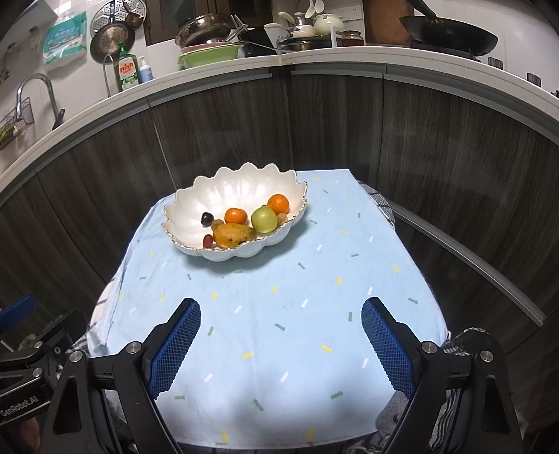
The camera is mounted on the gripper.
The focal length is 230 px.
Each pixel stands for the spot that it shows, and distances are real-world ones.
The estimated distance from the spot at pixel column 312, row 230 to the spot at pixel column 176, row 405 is 0.365 m.
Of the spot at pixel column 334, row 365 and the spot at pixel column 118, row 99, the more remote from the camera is the spot at pixel column 118, row 99.
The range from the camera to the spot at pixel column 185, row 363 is 0.244 m.
